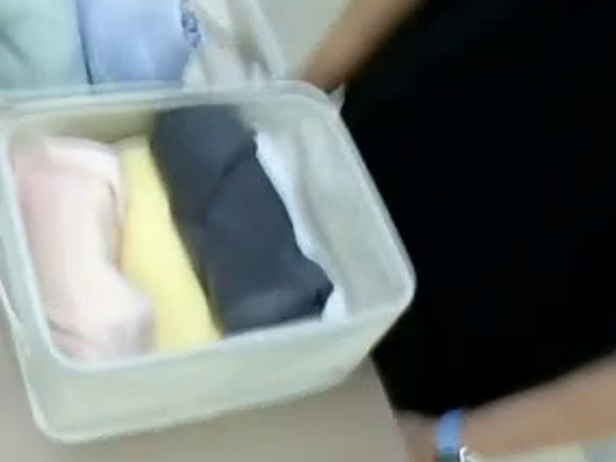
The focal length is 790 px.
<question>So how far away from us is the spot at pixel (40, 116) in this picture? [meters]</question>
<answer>0.570 meters</answer>
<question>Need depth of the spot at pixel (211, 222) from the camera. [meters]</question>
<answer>0.581 meters</answer>
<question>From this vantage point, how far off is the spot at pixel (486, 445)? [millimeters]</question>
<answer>704 millimeters</answer>
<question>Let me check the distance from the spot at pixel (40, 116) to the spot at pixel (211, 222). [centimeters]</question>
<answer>15.4 centimeters</answer>
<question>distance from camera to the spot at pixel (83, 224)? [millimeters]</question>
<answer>569 millimeters</answer>
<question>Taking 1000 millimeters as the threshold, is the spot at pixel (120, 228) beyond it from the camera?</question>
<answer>no</answer>
